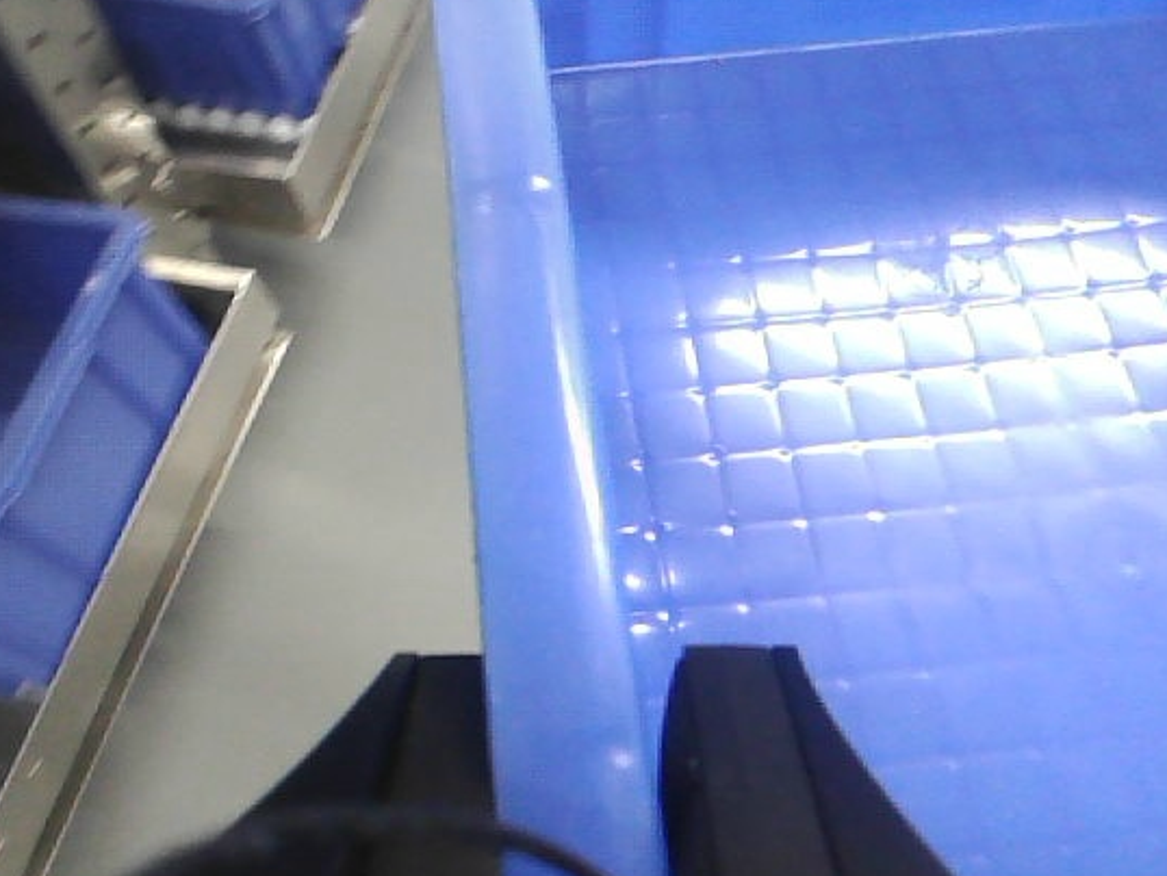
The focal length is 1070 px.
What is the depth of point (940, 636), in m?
0.264
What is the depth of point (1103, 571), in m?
0.271
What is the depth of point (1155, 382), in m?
0.302
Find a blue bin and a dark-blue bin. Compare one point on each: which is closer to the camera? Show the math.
Blue bin: pixel (50, 475), depth ≈ 82.9 cm
Dark-blue bin: pixel (254, 50), depth ≈ 104.9 cm
Compare the depths: 82.9 < 104.9
Closer: blue bin
